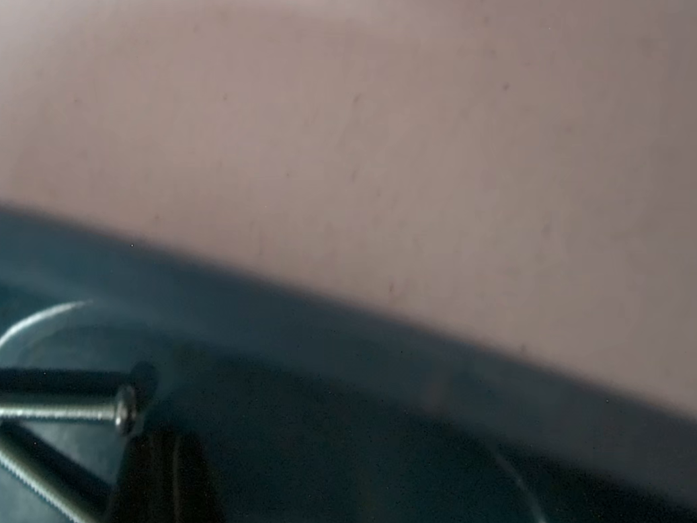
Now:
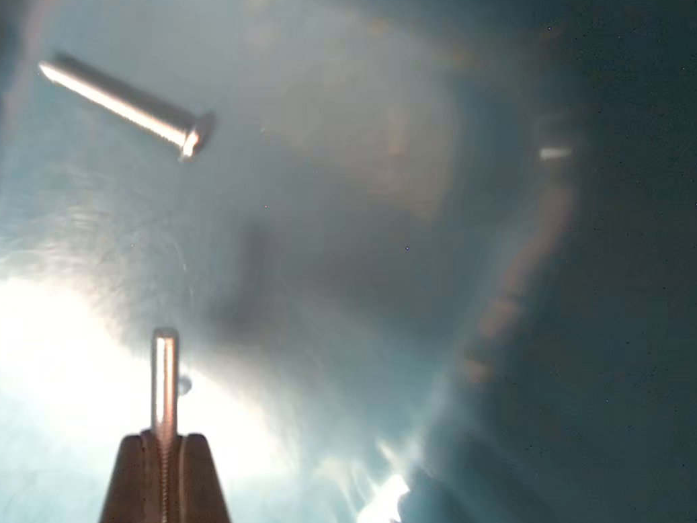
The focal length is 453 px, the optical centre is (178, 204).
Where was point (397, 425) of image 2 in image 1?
out of view
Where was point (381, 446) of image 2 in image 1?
out of view
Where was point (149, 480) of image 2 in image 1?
on the gripper
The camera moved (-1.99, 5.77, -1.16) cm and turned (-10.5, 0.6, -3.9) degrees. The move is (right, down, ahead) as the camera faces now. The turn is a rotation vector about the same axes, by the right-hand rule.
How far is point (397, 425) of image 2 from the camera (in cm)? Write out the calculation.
In image 1: out of view, so can't triangulate
Depth ≈ 13.0 cm
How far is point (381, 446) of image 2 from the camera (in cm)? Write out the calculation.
In image 1: out of view, so can't triangulate
Depth ≈ 13.1 cm
